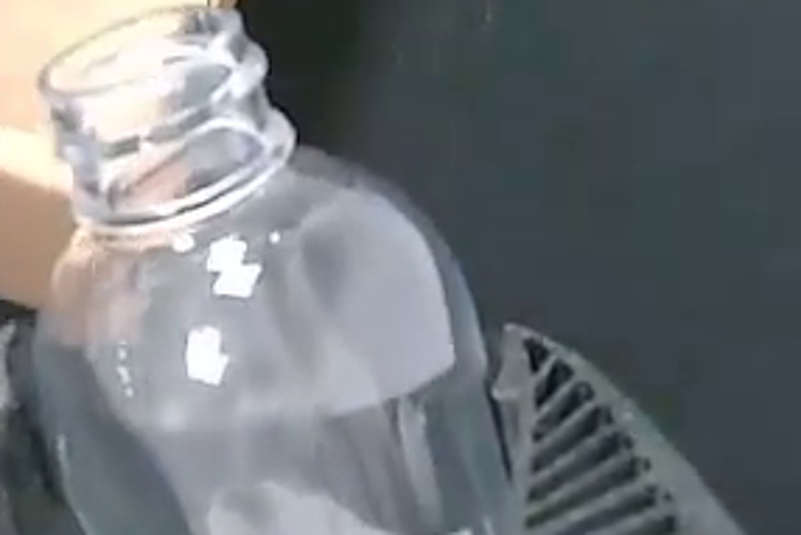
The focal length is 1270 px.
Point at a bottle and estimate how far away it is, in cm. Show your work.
Position in the image: (267, 404)
Opposite edges: (64, 488), (492, 413)
Size in pixels = sqrt((492 - 64)^2 + (488 - 413)^2) = 435 px
Real size: about 4.1 cm
Distance from the camera = focal length * real size / size in pixels = 1270 * 4.1 / 435 = 12.0 cm
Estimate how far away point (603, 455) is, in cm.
10.8
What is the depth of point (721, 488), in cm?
23.1
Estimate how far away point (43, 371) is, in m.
0.121
